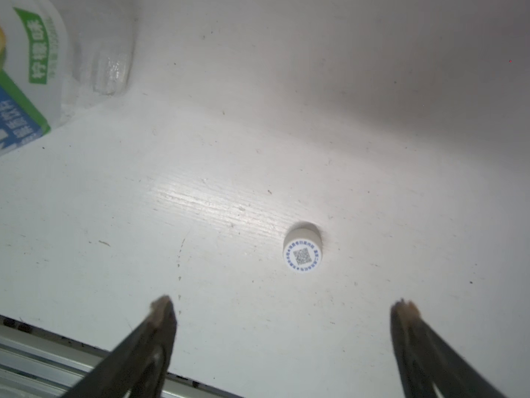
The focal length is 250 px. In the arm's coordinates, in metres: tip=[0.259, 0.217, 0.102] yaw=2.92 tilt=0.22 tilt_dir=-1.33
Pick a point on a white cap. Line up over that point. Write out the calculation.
White cap: at (303, 254)
Going straight down, the gripper lands at: (292, 208)
Error right in the picture ≈ 0.009 m
Error up in the picture ≈ -0.030 m
Picture right, in the arm's axes = (cos(yaw), sin(yaw)) = (cos(2.92), sin(2.92)) = (-0.976, 0.220)
Picture up, in the arm's axes = (-sin(yaw), cos(yaw)) = (-0.220, -0.976)
Move = error right × picture right + error up × picture up = 0.009 × (-0.976, 0.220) + (-0.030) × (-0.220, -0.976) = (-0.002, 0.031) m
Target = tip + move = (0.259, 0.217) + (-0.002, 0.031) = (0.257, 0.248) m
Distance to move = √((-0.002)² + 0.031²) = 0.031 m
Lined up to begin with (within 0.02 m)? 0.031 ≥ 0.02, so no
